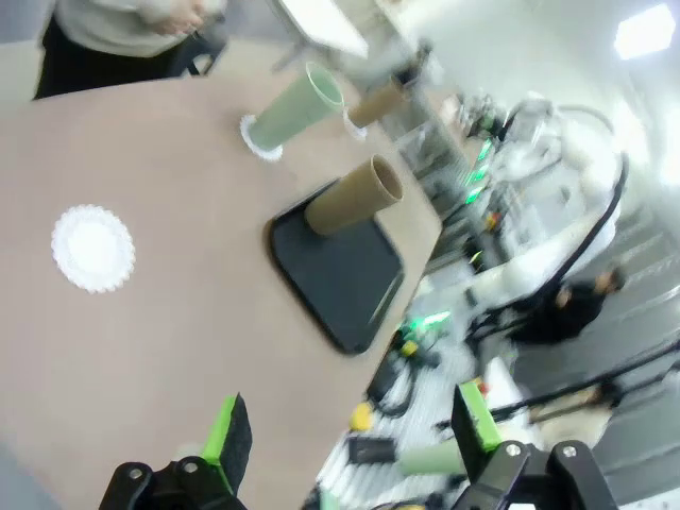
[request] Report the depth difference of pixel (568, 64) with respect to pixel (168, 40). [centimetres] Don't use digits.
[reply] three hundred forty-eight centimetres
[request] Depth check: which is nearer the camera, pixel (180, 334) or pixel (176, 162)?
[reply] pixel (180, 334)
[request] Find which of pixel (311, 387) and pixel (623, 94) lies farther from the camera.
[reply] pixel (623, 94)
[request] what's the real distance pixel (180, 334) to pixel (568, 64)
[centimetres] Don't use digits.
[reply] five hundred sixty-seven centimetres
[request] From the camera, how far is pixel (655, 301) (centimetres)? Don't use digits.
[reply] three hundred thirteen centimetres
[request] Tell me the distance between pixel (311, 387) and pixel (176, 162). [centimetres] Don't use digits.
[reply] thirty-seven centimetres
